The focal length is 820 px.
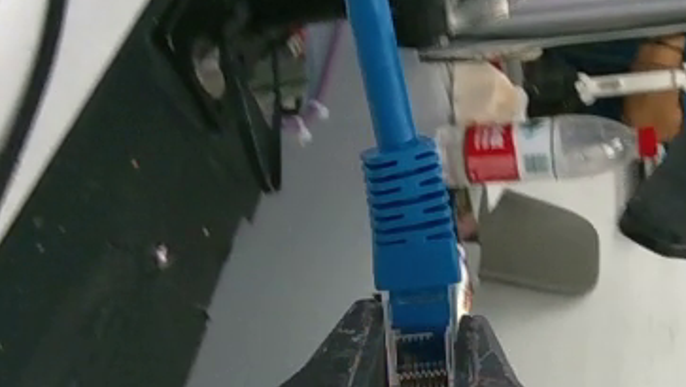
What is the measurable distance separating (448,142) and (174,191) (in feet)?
1.55

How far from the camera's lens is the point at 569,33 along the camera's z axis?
756mm

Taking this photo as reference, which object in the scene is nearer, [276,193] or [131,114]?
[131,114]

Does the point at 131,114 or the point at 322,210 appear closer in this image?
the point at 131,114

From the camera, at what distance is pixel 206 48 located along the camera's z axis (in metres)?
0.45

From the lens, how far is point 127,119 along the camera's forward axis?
1.281 feet

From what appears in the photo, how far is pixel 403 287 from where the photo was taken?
0.13 metres

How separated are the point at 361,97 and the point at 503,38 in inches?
8.19

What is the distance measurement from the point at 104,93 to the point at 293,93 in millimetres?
188

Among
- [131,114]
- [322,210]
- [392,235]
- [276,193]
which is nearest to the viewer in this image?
[392,235]

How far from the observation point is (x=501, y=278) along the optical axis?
2.67 m

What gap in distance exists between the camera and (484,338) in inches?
4.80

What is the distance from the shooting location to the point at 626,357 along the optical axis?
243.7 centimetres

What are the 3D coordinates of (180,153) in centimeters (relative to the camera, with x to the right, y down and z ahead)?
(-8.0, -2.0, 42.7)

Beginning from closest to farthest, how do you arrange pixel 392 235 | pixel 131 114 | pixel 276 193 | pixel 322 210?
pixel 392 235 → pixel 131 114 → pixel 276 193 → pixel 322 210

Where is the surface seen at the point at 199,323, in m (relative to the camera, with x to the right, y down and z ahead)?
(-0.072, 0.067, 0.431)

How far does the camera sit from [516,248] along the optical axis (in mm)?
2672

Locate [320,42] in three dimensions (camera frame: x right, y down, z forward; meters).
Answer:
(-0.014, -0.108, 0.599)

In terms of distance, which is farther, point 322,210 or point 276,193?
point 322,210

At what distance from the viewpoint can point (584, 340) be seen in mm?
2517

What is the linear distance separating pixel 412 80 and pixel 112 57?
0.45 metres

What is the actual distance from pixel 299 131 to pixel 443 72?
39.1cm

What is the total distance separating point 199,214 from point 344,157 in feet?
0.69
